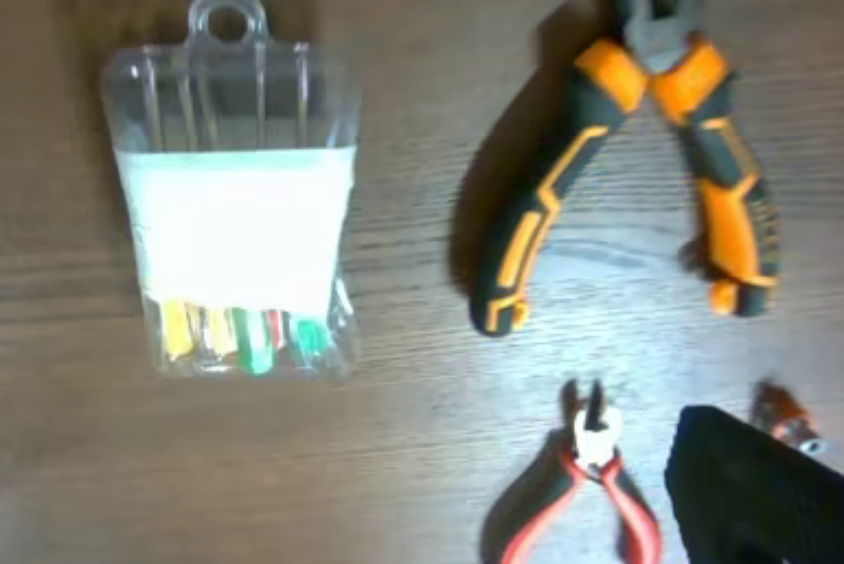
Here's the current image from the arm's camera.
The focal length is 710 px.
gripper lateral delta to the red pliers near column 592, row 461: right 10.8 cm
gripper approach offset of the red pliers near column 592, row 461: 13.9 cm
